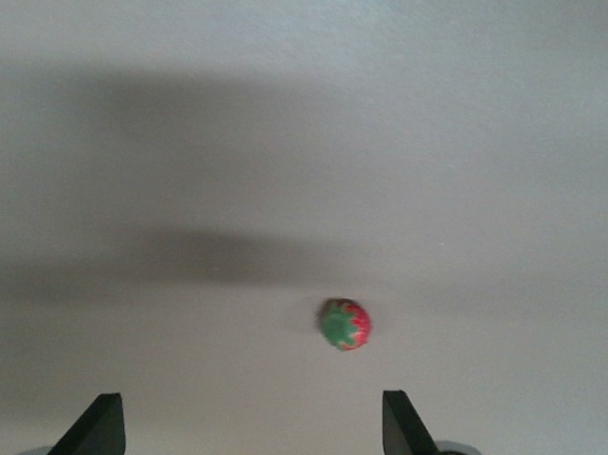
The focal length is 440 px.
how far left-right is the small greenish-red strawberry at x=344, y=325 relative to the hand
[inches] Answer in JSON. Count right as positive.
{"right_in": 2.0}
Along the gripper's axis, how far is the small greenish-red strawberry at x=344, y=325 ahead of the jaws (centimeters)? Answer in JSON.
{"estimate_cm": 11.8}
